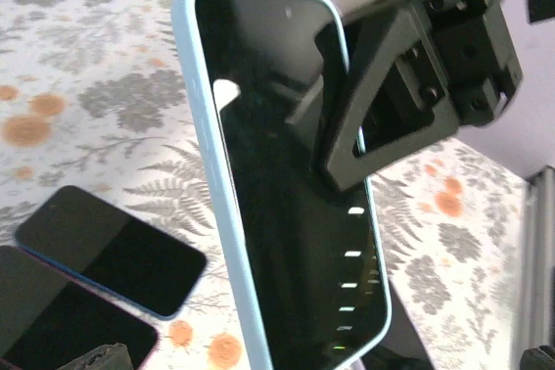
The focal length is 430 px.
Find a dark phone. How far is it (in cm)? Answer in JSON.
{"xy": [13, 307], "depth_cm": 30.8}
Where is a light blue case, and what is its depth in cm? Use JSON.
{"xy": [186, 26], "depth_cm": 12.9}
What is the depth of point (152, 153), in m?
0.441
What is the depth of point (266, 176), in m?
0.147
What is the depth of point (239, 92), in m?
0.140
